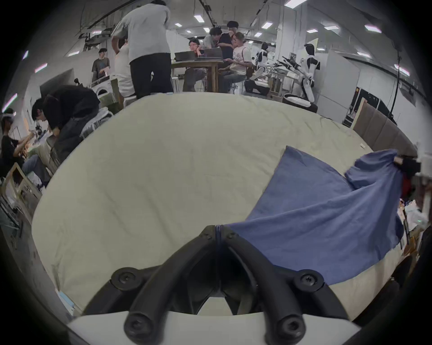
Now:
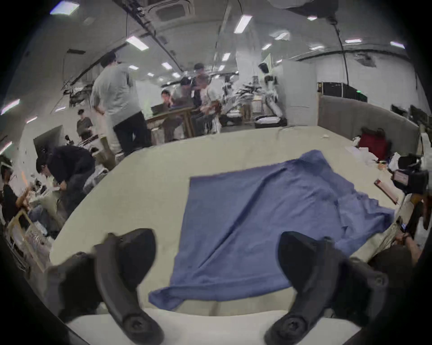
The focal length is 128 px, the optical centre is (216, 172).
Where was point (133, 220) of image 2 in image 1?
[130, 196]
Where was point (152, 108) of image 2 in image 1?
[176, 53]
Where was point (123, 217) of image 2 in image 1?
[116, 187]
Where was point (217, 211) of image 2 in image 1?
[273, 212]
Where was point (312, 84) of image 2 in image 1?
[351, 85]
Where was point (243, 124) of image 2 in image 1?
[269, 96]
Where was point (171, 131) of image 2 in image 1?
[191, 83]
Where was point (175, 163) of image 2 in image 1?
[201, 117]
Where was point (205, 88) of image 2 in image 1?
[241, 47]
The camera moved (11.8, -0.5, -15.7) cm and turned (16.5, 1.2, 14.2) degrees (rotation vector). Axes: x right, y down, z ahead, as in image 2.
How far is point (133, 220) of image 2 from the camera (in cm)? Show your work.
Match in image 1: (130, 196)
Lens distortion: too large to triangulate
Depth by eye ≈ 34.7 cm
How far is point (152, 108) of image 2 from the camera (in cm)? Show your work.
Match in image 1: (176, 53)
Lens distortion: too large to triangulate
Depth by eye ≈ 184.2 cm
